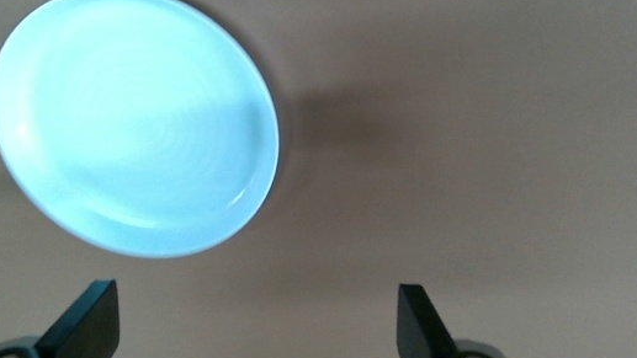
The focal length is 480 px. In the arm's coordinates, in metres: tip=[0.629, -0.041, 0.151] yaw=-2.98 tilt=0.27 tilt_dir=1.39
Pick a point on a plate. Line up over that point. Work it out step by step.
Plate: pixel (133, 115)
Where the gripper would land: (296, 126)
Gap right in the picture ≈ -0.107 m
Gap up in the picture ≈ 0.007 m
Picture right, in the arm's axes = (cos(yaw), sin(yaw)) = (cos(-2.98), sin(-2.98)) = (-0.987, -0.161)
Picture up, in the arm's axes = (-sin(yaw), cos(yaw)) = (0.161, -0.987)
Move = gap right × picture right + gap up × picture up = -0.107 × (-0.987, -0.161) + 0.007 × (0.161, -0.987) = (0.107, 0.010) m
New position = tip + move = (0.629, -0.041) + (0.107, 0.010) = (0.736, -0.031) m
Length of the move = √(0.107² + 0.010²) = 0.107 m
Already lined up (within 0.02 m)? 0.107 ≥ 0.02, so no
